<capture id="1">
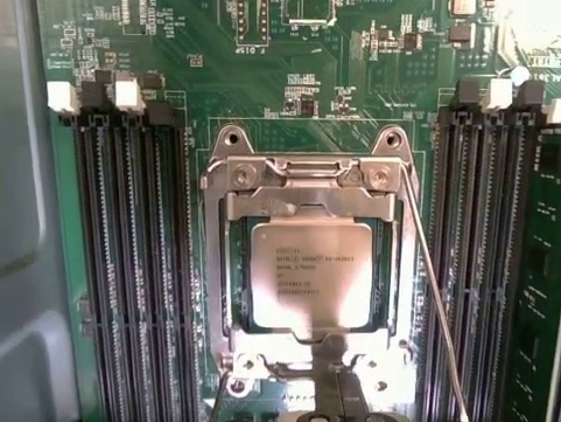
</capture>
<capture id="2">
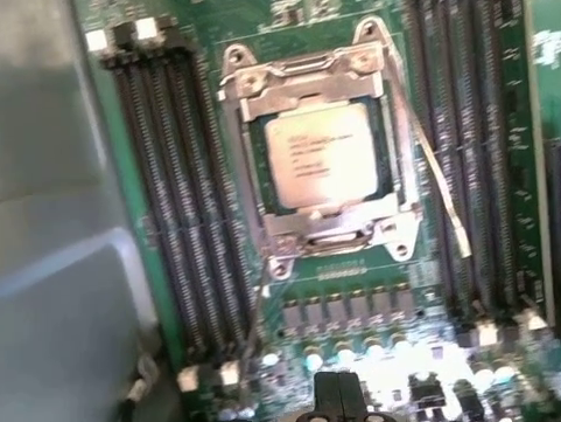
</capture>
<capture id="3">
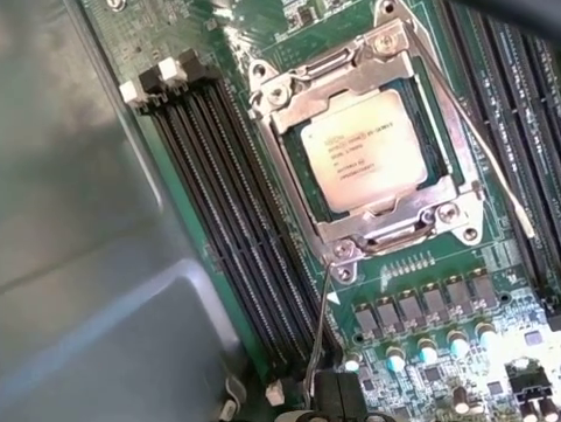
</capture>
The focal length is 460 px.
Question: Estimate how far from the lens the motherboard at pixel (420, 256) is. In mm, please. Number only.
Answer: 193

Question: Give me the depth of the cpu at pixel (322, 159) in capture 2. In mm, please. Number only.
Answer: 194

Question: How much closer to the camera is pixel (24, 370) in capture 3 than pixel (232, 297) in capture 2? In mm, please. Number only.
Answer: 93

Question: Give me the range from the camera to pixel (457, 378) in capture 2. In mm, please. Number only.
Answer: 212

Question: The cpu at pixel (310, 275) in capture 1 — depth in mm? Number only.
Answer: 161

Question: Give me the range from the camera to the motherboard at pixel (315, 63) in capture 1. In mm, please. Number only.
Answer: 158

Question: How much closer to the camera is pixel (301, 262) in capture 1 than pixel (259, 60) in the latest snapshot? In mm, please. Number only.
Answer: 33

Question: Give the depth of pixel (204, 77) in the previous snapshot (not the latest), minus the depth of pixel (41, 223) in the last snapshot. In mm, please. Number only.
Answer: 51

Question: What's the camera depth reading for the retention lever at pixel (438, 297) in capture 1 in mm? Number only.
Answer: 166

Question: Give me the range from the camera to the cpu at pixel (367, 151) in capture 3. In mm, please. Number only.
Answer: 182

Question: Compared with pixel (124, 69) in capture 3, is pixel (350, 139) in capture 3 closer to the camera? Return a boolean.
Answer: true

